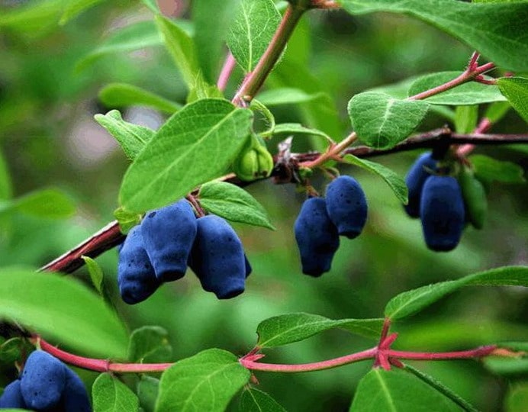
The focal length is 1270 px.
Q1. The length of the oval green leaf near x=310, y=328 is what?
A1. About 3.0 centimetres

Q2. Distance of the oval green leaf near x=310, y=328 from the lens?
A2. About 29.7 centimetres

Q3. From the green leaf near x=186, y=154, how far is the oval green leaf near x=310, y=328?
A3. About 5.8 centimetres

Q4. Tell me how wide the green leaf near x=186, y=154 is.
A4. About 1.5 centimetres

Q5. what is distance of the green leaf near x=186, y=154 to the camera
A5. About 26.4 centimetres

Q6. I'd like the real length of the green leaf near x=186, y=154, please.
A6. About 3.3 centimetres

